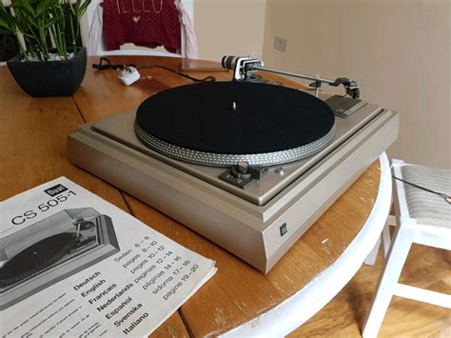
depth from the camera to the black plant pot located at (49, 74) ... 111.8 centimeters
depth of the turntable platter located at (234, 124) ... 74.5 centimeters
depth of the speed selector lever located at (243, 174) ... 63.8 centimeters
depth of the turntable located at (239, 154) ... 66.2 centimeters
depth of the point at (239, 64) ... 101.8 centimeters
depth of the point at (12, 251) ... 62.1 centimeters
